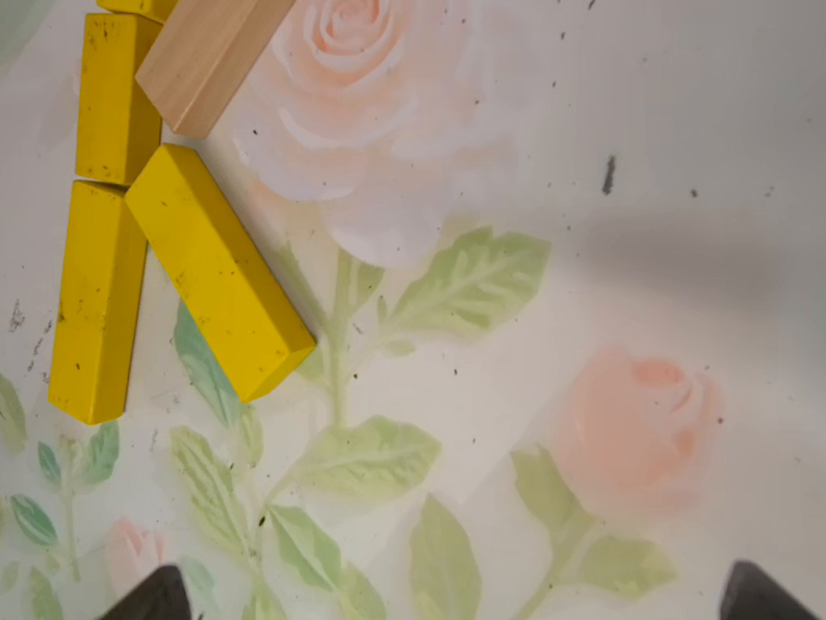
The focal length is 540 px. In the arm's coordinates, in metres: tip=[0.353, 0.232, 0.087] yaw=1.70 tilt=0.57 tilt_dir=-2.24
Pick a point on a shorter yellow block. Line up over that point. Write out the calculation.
Shorter yellow block: pixel (237, 304)
Spot straight below the gripper: (559, 436)
Gap right in the image ≈ -0.111 m
Gap up in the image ≈ 0.034 m
Image right, in the arm's axes = (cos(yaw), sin(yaw)) = (cos(1.70), sin(1.70)) = (-0.129, 0.992)
Image up, in the arm's axes = (-sin(yaw), cos(yaw)) = (-0.992, -0.129)
Move = gap right × image right + gap up × image up = -0.111 × (-0.129, 0.992) + 0.034 × (-0.992, -0.129) = (-0.019, -0.114) m
Goal = tip + move = (0.353, 0.232) + (-0.019, -0.114) = (0.334, 0.118) m
Distance to move = √((-0.019)² + (-0.114)²) = 0.116 m
Lined up before the move (within 0.02 m)? 0.116 ≥ 0.02, so no
